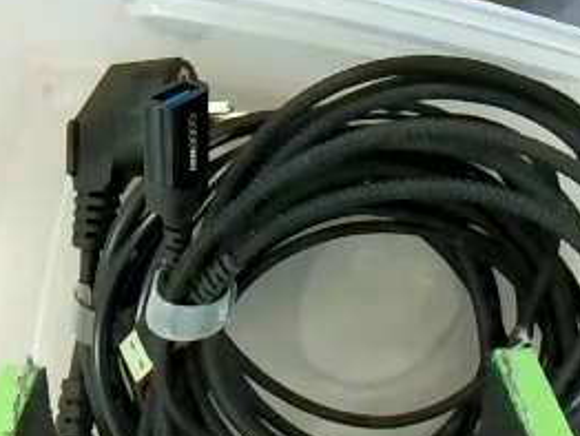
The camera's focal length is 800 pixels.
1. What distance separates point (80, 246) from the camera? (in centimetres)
24.2 cm
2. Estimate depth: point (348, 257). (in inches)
11.0 in
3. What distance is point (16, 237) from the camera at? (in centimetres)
27.4 cm
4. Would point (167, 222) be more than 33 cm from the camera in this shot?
no
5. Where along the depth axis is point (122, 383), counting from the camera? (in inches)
9.2 in
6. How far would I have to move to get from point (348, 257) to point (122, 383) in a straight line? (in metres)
0.092 m
